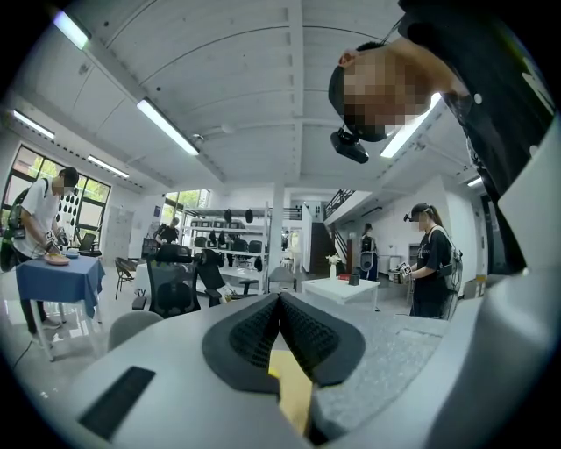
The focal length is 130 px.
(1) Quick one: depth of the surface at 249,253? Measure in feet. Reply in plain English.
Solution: The camera is 7.6 feet from the surface at 249,253.
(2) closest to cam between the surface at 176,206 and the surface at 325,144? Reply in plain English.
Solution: the surface at 325,144
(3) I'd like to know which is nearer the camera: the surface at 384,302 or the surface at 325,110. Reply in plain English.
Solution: the surface at 325,110
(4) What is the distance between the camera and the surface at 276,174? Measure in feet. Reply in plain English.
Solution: Estimated at 9.9 feet.
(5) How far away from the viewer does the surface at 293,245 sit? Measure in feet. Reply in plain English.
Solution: I'd say 17.3 feet.
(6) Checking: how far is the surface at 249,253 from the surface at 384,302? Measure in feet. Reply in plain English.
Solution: About 10.0 feet, straight-line.
